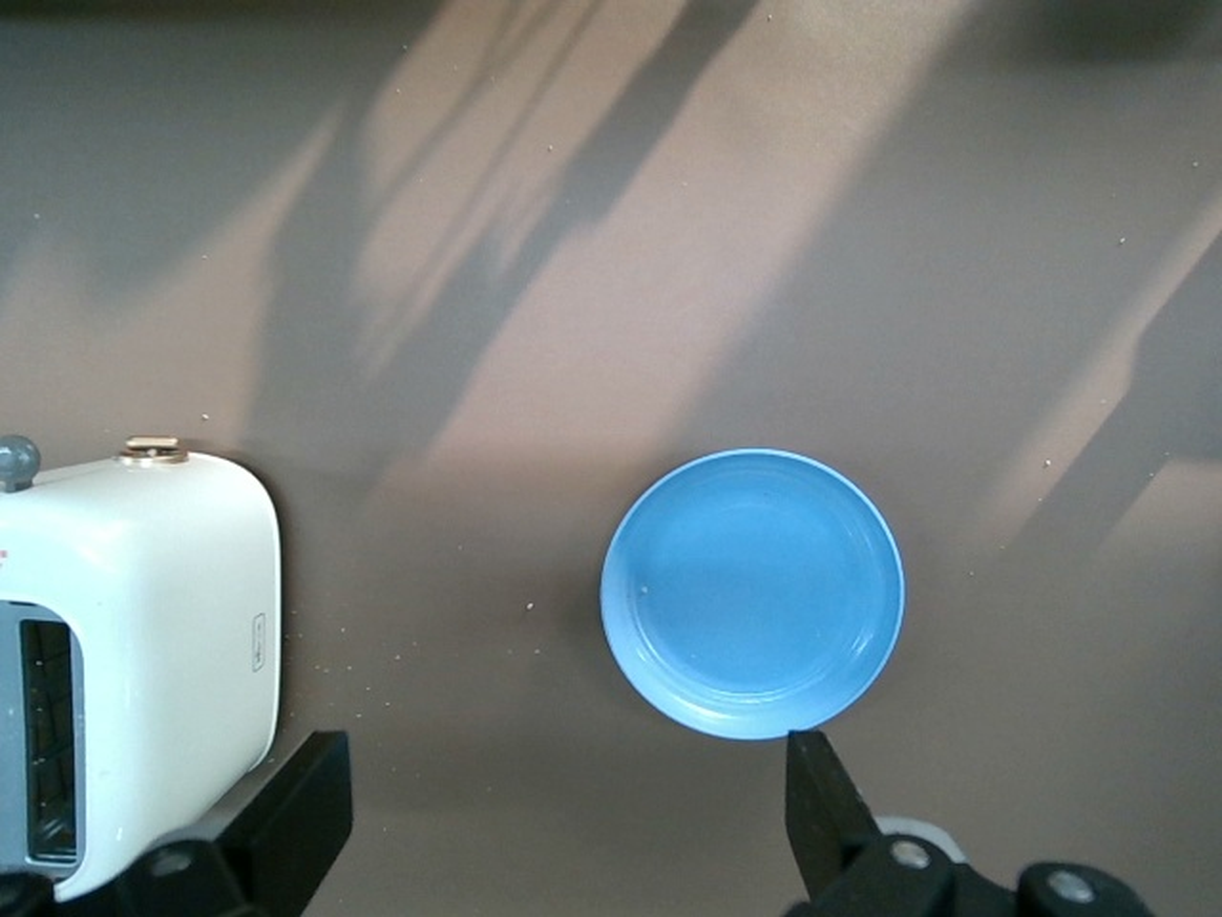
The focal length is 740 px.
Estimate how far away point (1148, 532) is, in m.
0.499
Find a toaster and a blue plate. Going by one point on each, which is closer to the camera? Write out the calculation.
Toaster: pixel (138, 554), depth: about 37.1 cm
Blue plate: pixel (753, 574), depth: about 50.5 cm
Compare the depths: 37.1 < 50.5
Answer: toaster
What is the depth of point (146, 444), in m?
0.463
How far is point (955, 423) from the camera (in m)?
0.493
